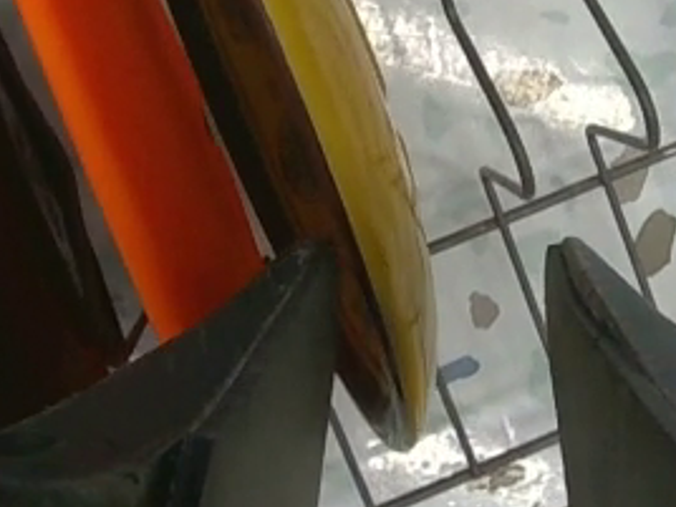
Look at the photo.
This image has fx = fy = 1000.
What distance is point (x=162, y=308) from the camera at, in millimetres? 135
What distance is point (x=495, y=109) from the camera at, in millimetres? 278
What distance is point (x=334, y=414) from the camera at, in millimetres? 292
What distance is point (x=614, y=306) from the camera at, in millimetres? 109
What distance is point (x=485, y=172) from the camera at, in millimetres? 280
What distance is point (x=510, y=329) from the camera at, in millimetres? 289
Could you estimate how far point (x=452, y=92) is from the camera, in millimetres? 277
